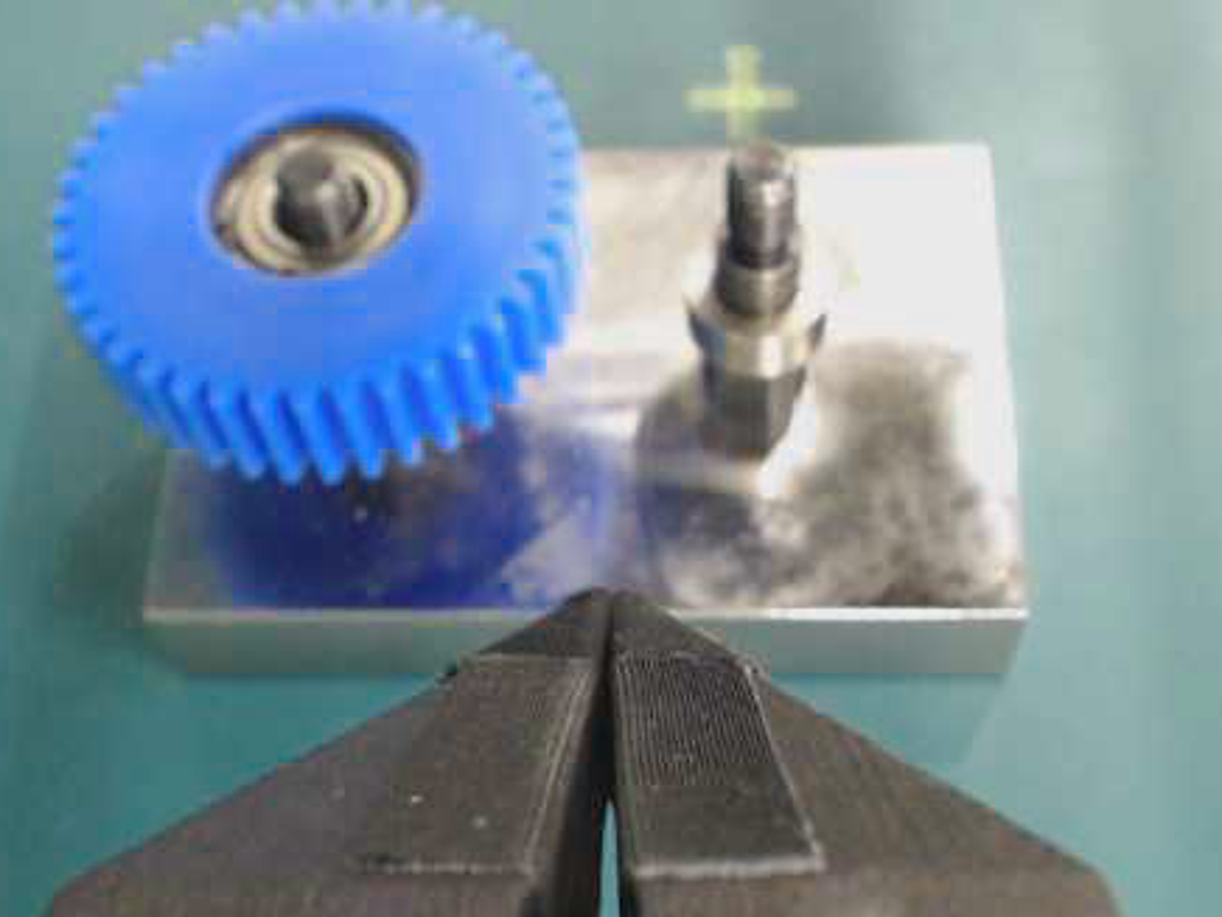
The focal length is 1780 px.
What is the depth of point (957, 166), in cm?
33.5
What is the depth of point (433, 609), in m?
0.30
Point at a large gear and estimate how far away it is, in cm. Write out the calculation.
Position in the image: (329, 329)
Endpoints: (54, 239), (578, 239)
Apparent size = 578 − 54 = 524 px
Physical size ≈ 7.9 cm
Depth = focal length × physical size / apparent size = 1780 × 7.9 / 524 = 26.8 cm
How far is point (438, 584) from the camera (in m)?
0.30
